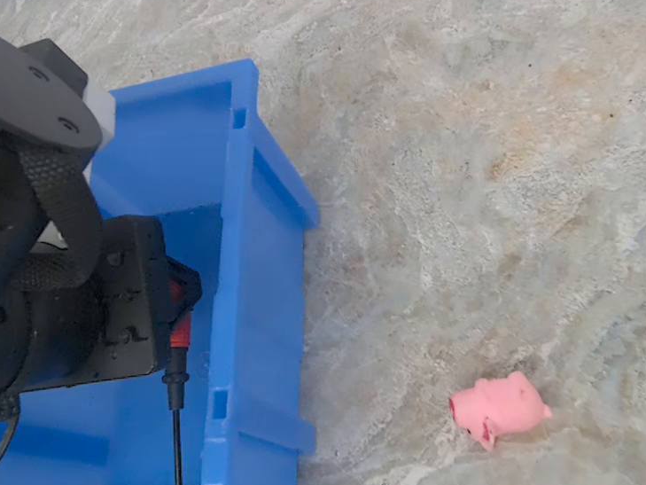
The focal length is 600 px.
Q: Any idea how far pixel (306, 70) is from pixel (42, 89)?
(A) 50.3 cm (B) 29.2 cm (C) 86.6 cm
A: (B)
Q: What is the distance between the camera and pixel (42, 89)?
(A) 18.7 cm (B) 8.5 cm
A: (A)
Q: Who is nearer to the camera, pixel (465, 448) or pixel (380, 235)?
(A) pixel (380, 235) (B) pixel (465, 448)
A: (B)
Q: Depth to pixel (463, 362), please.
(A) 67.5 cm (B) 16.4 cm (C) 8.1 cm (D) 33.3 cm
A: (D)
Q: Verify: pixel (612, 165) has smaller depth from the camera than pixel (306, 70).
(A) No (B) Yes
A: (B)
